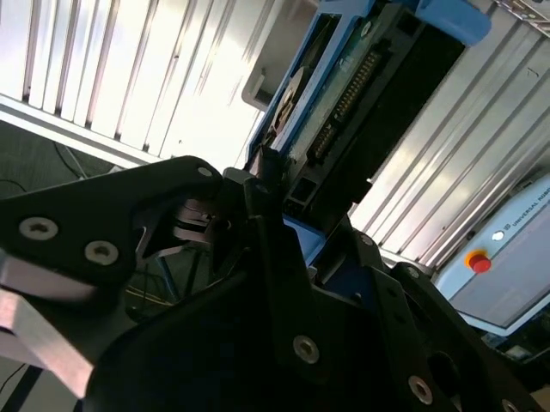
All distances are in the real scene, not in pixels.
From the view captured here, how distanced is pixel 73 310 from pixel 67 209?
23mm

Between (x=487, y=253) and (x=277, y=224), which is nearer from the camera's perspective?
(x=277, y=224)

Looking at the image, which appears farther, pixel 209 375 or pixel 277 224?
pixel 277 224

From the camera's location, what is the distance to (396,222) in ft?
1.806

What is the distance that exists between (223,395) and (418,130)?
48.2 centimetres

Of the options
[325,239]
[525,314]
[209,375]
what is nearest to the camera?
[209,375]

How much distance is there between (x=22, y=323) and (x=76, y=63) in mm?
449

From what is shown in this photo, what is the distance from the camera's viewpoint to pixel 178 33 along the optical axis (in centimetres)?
40.5

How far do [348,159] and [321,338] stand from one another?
67 millimetres

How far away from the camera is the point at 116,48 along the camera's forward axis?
0.411m

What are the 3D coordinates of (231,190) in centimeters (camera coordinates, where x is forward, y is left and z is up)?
(12.0, 1.5, 0.5)

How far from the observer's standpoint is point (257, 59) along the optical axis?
0.416m

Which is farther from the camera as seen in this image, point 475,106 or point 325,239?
point 475,106

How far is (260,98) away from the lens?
0.427 meters

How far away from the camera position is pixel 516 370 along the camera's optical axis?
1.927 metres

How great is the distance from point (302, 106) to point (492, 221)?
1.596ft

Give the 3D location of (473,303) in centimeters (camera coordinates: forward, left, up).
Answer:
(59.4, -35.3, -17.6)

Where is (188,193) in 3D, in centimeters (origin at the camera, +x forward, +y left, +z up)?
(10.4, 2.6, 0.3)

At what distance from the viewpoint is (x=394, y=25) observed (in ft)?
0.331

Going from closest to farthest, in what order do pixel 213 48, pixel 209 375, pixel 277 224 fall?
1. pixel 209 375
2. pixel 277 224
3. pixel 213 48

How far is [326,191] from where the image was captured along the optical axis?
4.94 inches

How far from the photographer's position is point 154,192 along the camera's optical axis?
0.094m

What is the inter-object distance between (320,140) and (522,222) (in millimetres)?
529
